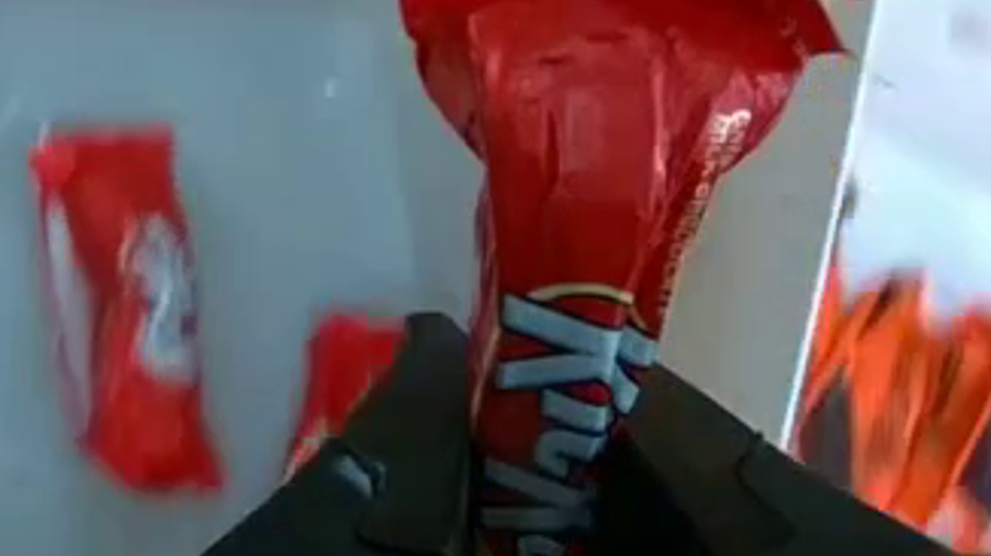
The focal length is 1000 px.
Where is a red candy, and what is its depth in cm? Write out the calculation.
Pixel: (120, 281)
Edges: (99, 132), (148, 490)
Size in pixels = √((148 − 99)² + (490 − 132)²) = 361 px
True size ≈ 8.3 cm
Distance = focal length × true size / size in pixels = 1000 × 8.3 / 361 = 23.0 cm
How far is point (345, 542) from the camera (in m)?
0.061
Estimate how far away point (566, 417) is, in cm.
7.8
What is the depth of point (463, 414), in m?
0.080
